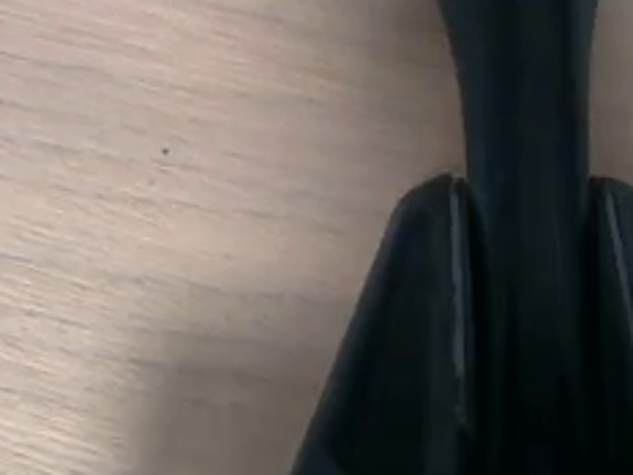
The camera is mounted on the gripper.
<question>Depth estimate for the spot at column 102, row 468, please. Measure in inches. Return JSON.</question>
<answer>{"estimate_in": 5.2}</answer>
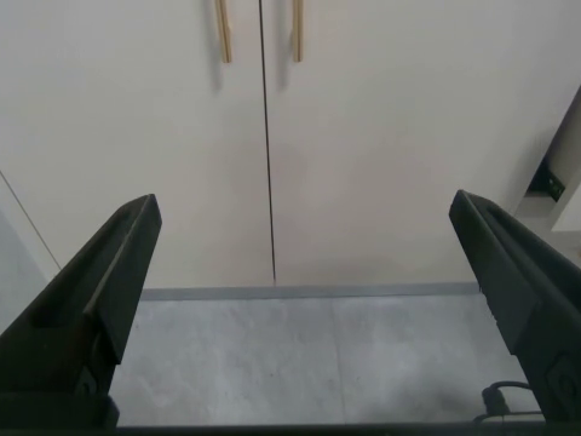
<question>Depth estimate for the cabinet doors seen at column 275, row 144, please. Measure in inches. Return JSON.</question>
<answer>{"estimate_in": 23.6}</answer>
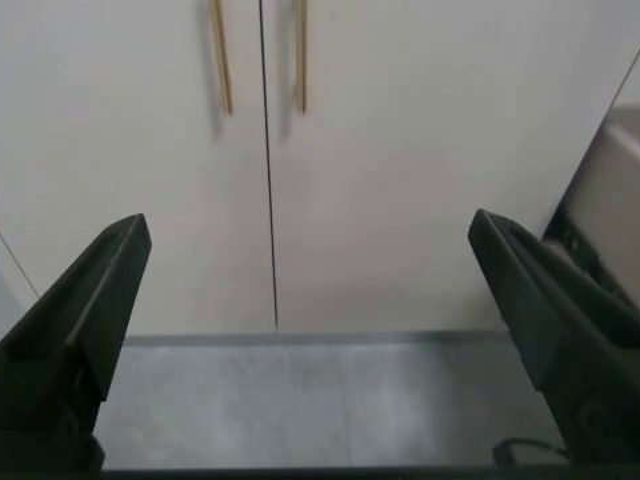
<question>Depth estimate for the grey floor seen at column 320, row 399, please. Measure in inches. Return JSON.</question>
<answer>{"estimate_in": 32.4}</answer>
